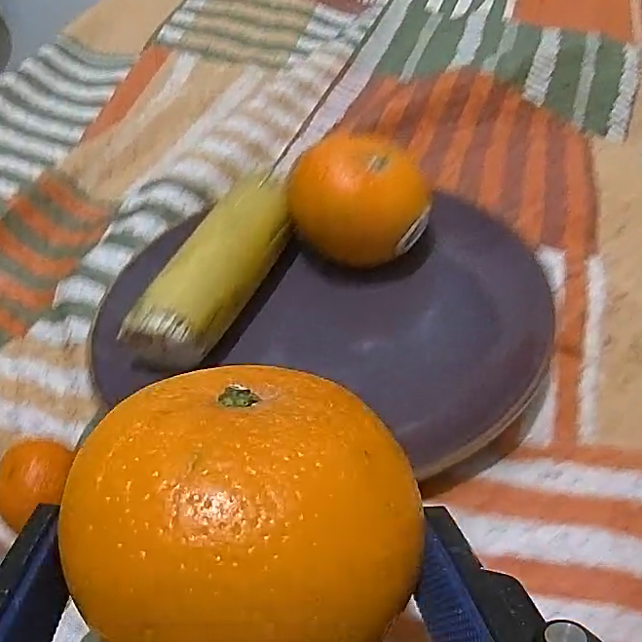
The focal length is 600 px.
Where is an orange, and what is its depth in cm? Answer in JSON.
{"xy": [241, 516], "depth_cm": 8.4}
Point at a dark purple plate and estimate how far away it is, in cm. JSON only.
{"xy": [440, 336], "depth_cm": 23.1}
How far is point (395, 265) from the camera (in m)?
0.26
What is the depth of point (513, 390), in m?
0.19
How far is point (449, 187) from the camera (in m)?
0.30
